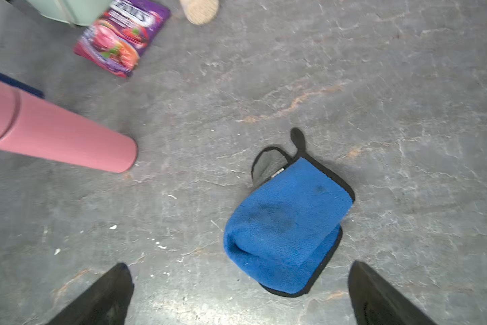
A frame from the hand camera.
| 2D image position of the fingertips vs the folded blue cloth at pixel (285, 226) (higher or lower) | lower |
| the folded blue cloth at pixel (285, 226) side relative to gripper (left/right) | right |
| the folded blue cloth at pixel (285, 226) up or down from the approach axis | down |
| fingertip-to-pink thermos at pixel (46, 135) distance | 11.6 inches |
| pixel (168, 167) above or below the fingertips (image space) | above |
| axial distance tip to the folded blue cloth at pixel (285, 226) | 6.1 inches |
